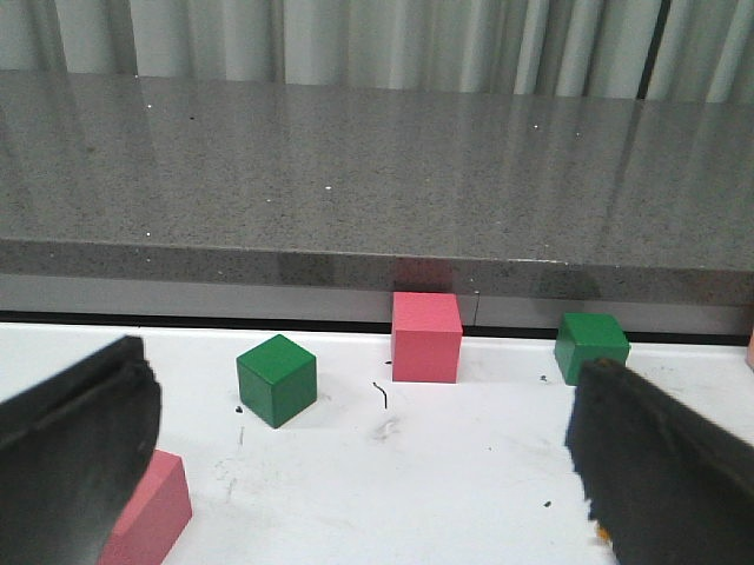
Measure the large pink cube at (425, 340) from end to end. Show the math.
Physical size ≈ 8.2 cm
Edge pixels: (424, 382), (427, 293)
Size in the image = sqrt((427 - 424)^2 + (382 - 293)^2) = 89 px
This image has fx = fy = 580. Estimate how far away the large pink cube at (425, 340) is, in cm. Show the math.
Depth = focal length * physical size / size in the image = 580 * 8.2 / 89 = 53.4 cm
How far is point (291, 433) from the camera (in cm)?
47.7
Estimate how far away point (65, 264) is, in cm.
55.9
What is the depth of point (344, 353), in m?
0.57
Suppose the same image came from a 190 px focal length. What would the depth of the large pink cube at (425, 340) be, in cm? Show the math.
Depth = focal length * physical size / size in the image = 190 * 8.2 / 89 = 17.5 cm
